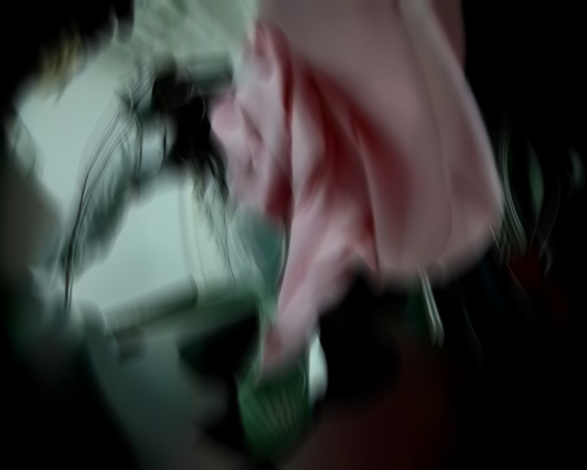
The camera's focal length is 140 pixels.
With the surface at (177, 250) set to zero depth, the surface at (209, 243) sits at 345 mm.
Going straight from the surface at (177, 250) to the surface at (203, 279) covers 394 mm.
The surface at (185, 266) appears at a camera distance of 1063 mm.
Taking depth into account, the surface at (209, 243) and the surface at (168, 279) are 555 mm apart.
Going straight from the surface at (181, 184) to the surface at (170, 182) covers 106 mm.
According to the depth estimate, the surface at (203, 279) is 1230 mm from the camera.
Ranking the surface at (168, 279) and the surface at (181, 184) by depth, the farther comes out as the surface at (181, 184).
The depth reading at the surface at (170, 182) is 982 mm.
